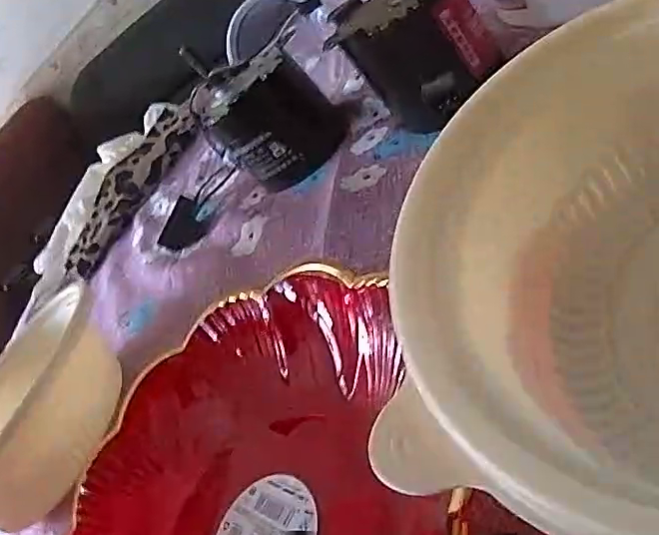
Question: Compared with the surface at (x=531, y=67), is the surface at (x=89, y=104) farther from the camera?
Answer: Yes.

Question: Compared with the surface at (x=101, y=482), is the surface at (x=631, y=21) farther from the camera?
Answer: No.

Question: Compared with the surface at (x=430, y=275), is the surface at (x=85, y=97) farther from the camera?
Answer: Yes.

Question: Along the viewing direction, how far away is the surface at (x=224, y=4), in mm? Digits only.
Answer: 1345

Question: If I drew a straight line from the surface at (x=430, y=275) to the surface at (x=631, y=21), how long would it be, in mm? Digits only.
Answer: 89

